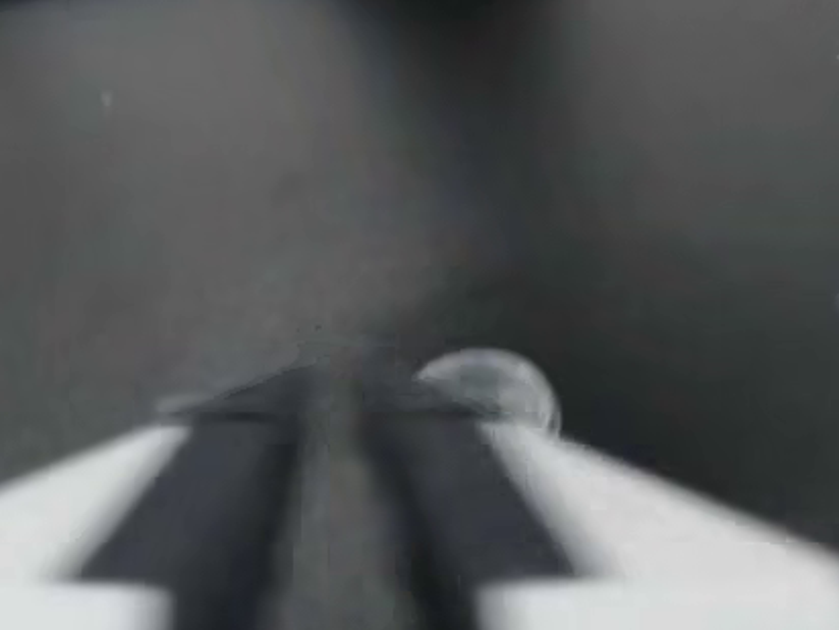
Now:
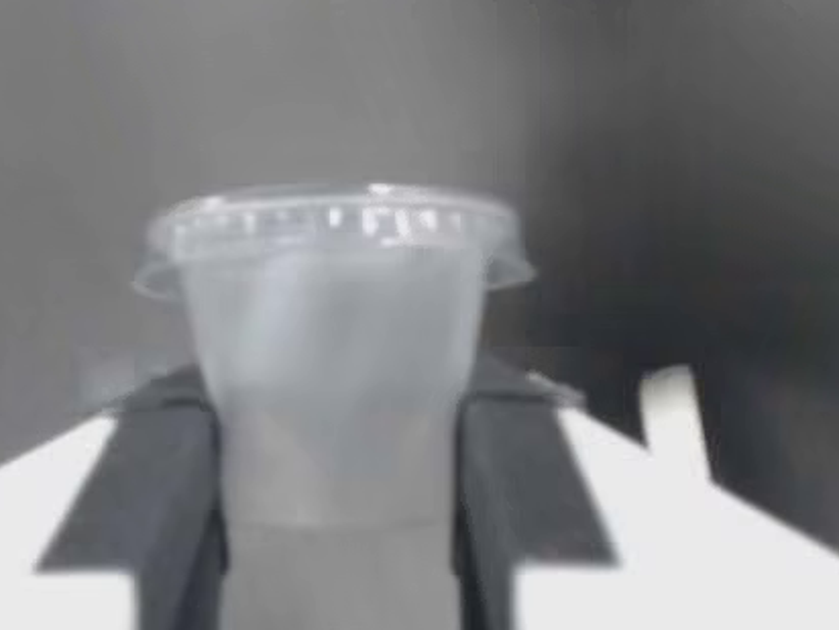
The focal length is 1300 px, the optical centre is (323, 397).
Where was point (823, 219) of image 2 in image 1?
[603, 303]
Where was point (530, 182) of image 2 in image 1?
[431, 287]
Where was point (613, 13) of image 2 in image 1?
[481, 187]
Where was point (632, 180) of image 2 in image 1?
[492, 284]
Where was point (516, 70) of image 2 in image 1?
[421, 222]
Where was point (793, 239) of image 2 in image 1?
[585, 315]
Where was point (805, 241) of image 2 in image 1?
[592, 316]
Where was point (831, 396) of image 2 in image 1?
[604, 398]
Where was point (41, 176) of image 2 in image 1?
[114, 292]
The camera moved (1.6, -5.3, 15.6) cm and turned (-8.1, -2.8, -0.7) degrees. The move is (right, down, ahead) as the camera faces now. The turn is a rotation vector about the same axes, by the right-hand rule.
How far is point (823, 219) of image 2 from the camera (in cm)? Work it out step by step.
Match in image 1: (603, 303)
Lens distortion: small
Without the rotation = (603, 303) rotated by (8.1, 2.8, 0.7) degrees = (679, 117)
Disparity in x = 679 - 823 = -144 px
Pixels from centre = 679 - 323 = 356 px
Depth = (focal length · move right - pixels from centre · move ahead) / disparity = (1300 · 1.6 - 356 · 15.6) / (-144) = (2080 - 5553.6) / (-144) = -3473.6 / (-144) = 24.1 cm
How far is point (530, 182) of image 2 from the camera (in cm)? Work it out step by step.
Match in image 1: (431, 287)
Lens distortion: small
Without the rotation = (431, 287) rotated by (8.1, 2.8, 0.7) degrees = (501, 99)
Disparity in y = 99 - 182 = -83 px
Pixels from centre = 99 - 397 = -298 px
Depth = (focal length · move down - pixels from centre · move ahead) / disparity = (1300 · (-5.3) - (-298) · 15.6) / (-83) = (-6890 - (-4648.8)) / (-83) = -2241.2 / (-83) = 27.0 cm
